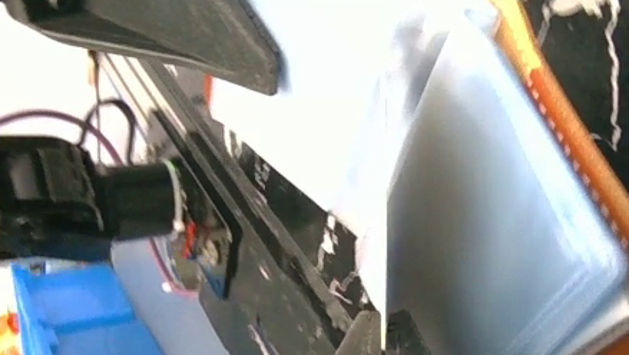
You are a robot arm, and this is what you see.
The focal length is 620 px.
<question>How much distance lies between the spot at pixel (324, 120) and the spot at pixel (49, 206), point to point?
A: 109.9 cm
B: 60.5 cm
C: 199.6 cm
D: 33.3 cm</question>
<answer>D</answer>
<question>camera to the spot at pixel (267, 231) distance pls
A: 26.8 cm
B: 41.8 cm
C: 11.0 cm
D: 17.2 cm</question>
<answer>B</answer>
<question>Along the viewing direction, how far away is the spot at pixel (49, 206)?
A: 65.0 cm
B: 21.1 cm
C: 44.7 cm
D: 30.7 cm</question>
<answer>C</answer>
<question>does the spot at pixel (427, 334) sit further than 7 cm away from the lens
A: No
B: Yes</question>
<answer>B</answer>
